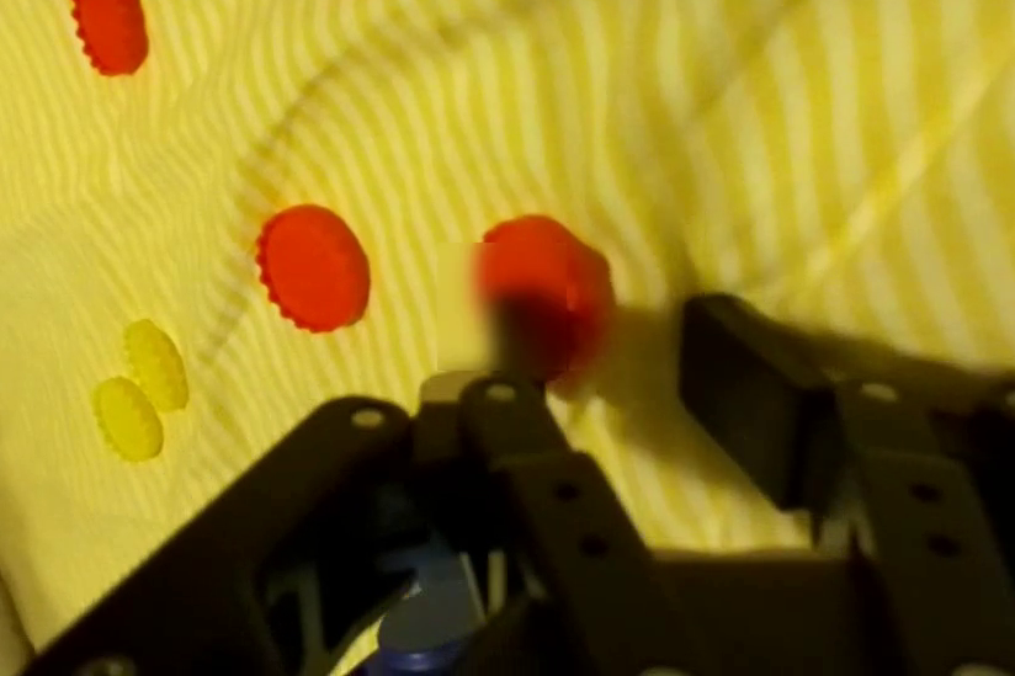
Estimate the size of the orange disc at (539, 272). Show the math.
Physical span ≈ 3.1 cm
Edges: (516, 219), (582, 366)
Span in pixels = √((582 - 516)² + (366 - 219)²) = 161 px
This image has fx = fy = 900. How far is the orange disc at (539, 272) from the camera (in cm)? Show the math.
Depth = focal length × physical span / span in pixels = 900 × 3.1 / 161 = 17.3 cm
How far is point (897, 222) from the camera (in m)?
0.124
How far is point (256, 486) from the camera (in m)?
0.105
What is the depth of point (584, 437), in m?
0.177
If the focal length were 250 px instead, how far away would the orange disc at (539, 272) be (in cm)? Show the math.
Depth = focal length × physical span / span in pixels = 250 × 3.1 / 161 = 4.8 cm
